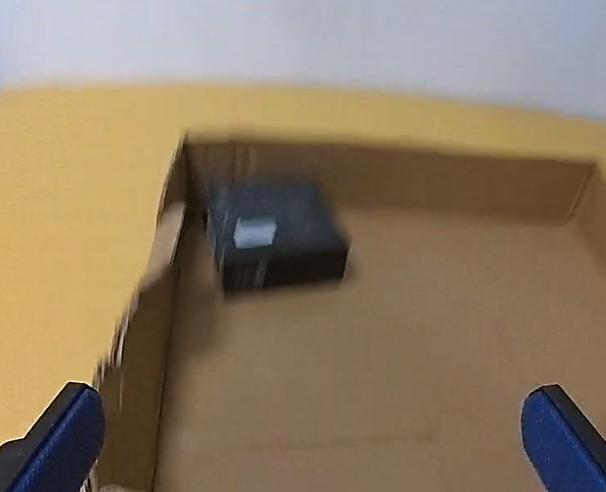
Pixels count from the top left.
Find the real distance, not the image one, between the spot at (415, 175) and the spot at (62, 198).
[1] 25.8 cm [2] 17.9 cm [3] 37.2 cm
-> 3
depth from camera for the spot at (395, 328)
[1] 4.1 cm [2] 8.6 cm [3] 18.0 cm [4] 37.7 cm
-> 4
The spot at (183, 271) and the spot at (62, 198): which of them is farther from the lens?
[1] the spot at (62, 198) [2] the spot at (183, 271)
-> 1
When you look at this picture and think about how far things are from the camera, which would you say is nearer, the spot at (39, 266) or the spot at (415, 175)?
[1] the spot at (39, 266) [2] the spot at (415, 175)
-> 1
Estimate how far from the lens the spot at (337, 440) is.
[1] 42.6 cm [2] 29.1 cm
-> 2
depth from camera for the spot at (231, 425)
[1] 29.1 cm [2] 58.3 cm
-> 1
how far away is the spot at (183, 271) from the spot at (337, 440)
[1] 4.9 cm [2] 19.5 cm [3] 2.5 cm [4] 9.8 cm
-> 2
